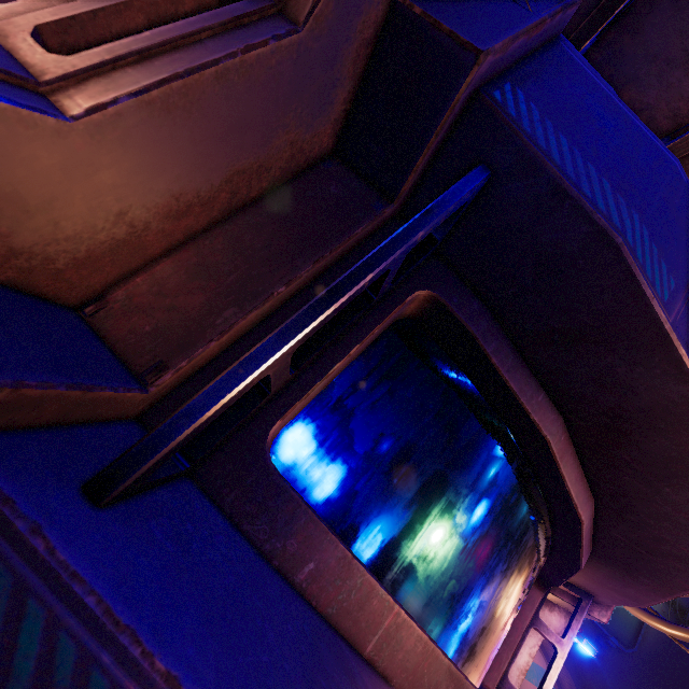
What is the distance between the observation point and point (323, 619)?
1.16 metres

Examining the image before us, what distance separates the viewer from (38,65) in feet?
2.39

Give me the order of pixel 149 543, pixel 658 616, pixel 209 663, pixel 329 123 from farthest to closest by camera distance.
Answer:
pixel 658 616 → pixel 329 123 → pixel 149 543 → pixel 209 663

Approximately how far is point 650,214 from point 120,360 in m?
1.96

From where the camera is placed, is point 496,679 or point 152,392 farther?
point 496,679

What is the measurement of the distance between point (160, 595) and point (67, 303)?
0.89 meters

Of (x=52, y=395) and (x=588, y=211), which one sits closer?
(x=52, y=395)

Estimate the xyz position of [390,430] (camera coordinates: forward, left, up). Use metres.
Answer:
(1.65, -0.22, -0.41)

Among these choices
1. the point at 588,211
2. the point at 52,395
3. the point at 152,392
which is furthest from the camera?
the point at 588,211

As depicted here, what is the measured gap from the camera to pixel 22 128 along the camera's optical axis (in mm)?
664

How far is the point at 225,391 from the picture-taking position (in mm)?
854

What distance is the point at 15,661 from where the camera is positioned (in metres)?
0.54

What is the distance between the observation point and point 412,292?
1.55 m

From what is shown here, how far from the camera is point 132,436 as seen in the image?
1.04 metres

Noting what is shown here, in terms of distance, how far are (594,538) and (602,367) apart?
156 centimetres

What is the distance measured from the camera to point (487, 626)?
1930mm

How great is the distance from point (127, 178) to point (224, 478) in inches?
36.8

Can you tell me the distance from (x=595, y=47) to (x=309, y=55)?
1959mm

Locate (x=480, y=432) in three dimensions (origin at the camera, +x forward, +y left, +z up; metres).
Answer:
(1.82, -0.72, -0.46)

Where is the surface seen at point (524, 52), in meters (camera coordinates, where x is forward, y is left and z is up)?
(1.30, -0.68, 1.11)

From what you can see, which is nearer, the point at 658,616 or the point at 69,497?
the point at 69,497

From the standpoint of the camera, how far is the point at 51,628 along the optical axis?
0.56 metres

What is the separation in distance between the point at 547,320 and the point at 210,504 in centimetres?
152
